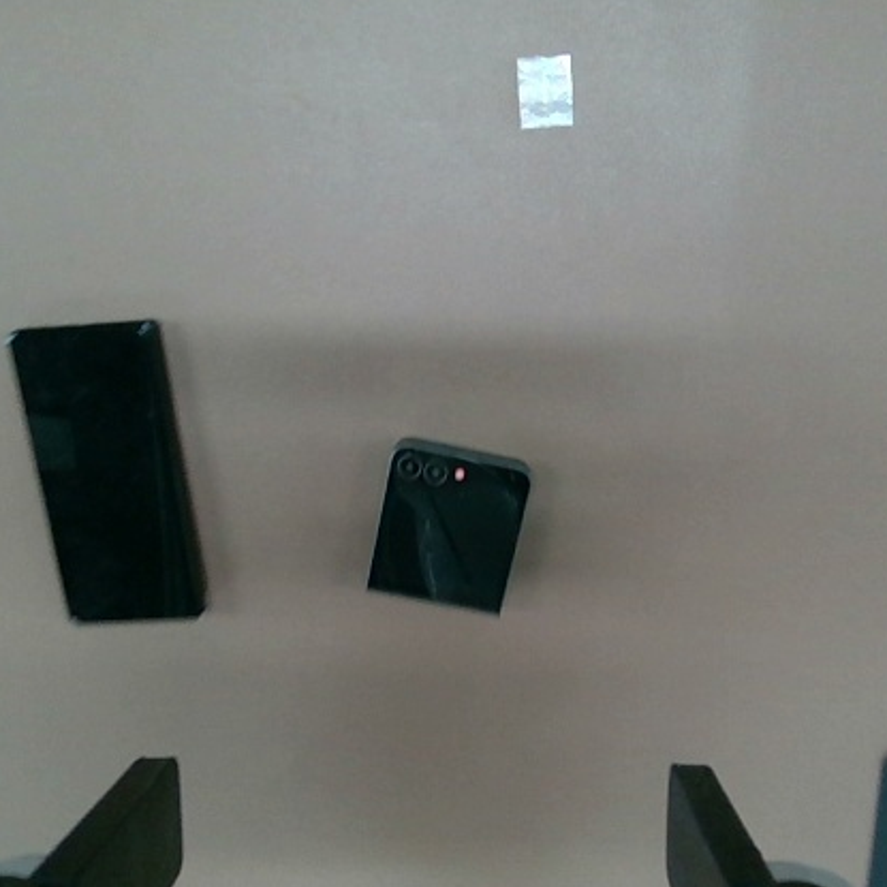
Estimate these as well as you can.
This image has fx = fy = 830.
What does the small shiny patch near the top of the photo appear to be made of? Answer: It appears to be made of a silvery, reflective foil or tape.
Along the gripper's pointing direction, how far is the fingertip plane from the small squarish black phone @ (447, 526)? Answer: 10.2 inches or so.
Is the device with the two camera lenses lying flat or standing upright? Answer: It is lying flat on the surface.
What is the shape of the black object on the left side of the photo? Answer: It is an elongated rectangle.
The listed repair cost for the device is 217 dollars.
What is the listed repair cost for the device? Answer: 217 dollars
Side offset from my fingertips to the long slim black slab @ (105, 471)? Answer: Something like 6.9 inches left.
